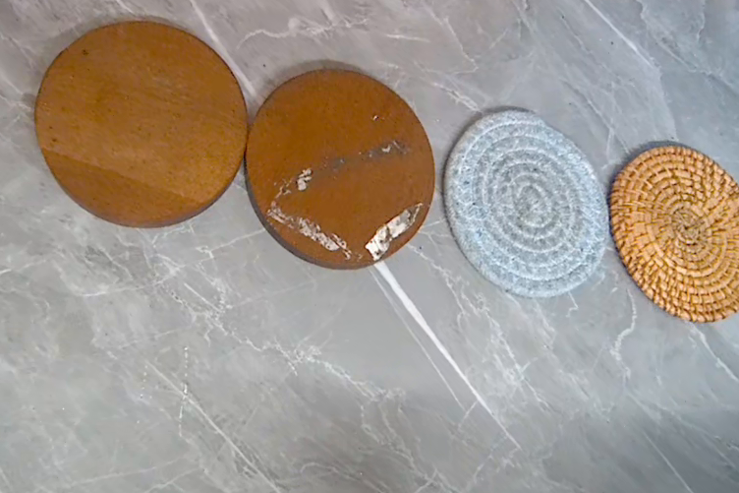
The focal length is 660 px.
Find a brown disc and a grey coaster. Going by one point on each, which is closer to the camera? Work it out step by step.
Brown disc: pixel (137, 102), depth ≈ 35.3 cm
Grey coaster: pixel (524, 197), depth ≈ 39.3 cm
Depths: 35.3 < 39.3
Closer: brown disc
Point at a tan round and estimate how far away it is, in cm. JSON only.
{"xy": [687, 238], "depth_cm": 41.3}
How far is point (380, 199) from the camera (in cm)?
36.8
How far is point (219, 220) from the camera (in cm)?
35.8
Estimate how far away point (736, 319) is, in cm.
41.1
